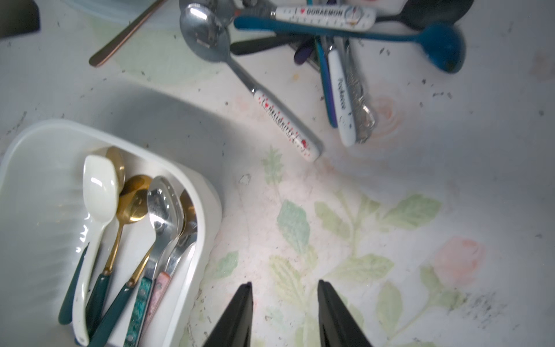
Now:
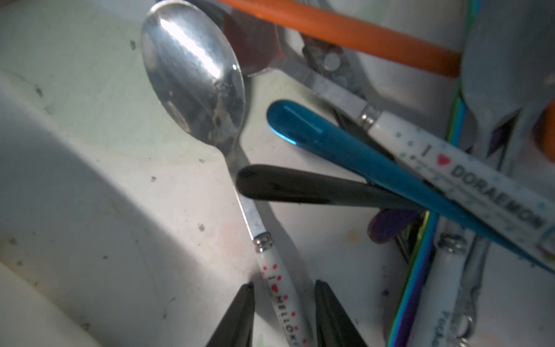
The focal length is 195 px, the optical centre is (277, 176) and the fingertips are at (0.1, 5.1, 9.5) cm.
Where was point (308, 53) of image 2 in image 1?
[245, 2]
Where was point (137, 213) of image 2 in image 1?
[196, 109]
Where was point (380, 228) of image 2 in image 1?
[297, 57]
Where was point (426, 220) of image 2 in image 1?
[316, 45]
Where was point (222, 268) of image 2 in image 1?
[242, 118]
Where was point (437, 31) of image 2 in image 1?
out of view
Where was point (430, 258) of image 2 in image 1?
[327, 62]
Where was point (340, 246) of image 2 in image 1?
[292, 84]
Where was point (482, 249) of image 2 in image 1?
[342, 43]
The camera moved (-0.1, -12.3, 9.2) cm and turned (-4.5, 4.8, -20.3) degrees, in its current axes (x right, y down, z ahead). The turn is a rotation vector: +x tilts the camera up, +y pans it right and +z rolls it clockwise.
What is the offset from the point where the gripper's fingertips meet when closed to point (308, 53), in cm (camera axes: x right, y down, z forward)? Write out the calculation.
Match in image 1: (245, 2)
Lens distortion: small, but non-square pixels can throw off triangulation
Depth by eye ≈ 7.6 cm
Right of the camera ≈ 1.2 cm
Down from the camera ≈ -4.5 cm
From the fingertips = (right, down, depth) - fingertips = (1.2, -4.5, 7.6) - (0.1, 5.1, 9.5) = (1.1, -9.6, -1.9) cm
Is that point where the fingertips would close? no
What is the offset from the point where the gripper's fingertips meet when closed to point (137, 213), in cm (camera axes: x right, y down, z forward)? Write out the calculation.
Match in image 1: (196, 109)
Lens distortion: small
With the camera's turn undone = (196, 109) rotated by (4.5, -4.8, 20.3) degrees = (207, 60)
Disparity in y = 60 - 213 = -153 px
Pixels from centre = 60 - 176 = -116 px
Depth = (focal length * move down - pixels from centre * move ahead) / disparity = (195 * (-12.3) - (-116) * 9.2) / (-153) = (-2398.5 - (-1067.2)) / (-153) = -1331.3 / (-153) = 8.7 cm
Right of the camera = (x - centre x) * depth / focal length = (137 - 277) * 8.7 / 195 = -6.2 cm
Down from the camera = (y - centre y) * depth / focal length = (213 - 176) * 8.7 / 195 = 1.7 cm
From the fingertips = (right, down, depth) - fingertips = (-6.2, 1.7, 8.7) - (0.1, 5.1, 9.5) = (-6.3, -3.4, -0.8) cm
Is that point where the fingertips would close? no
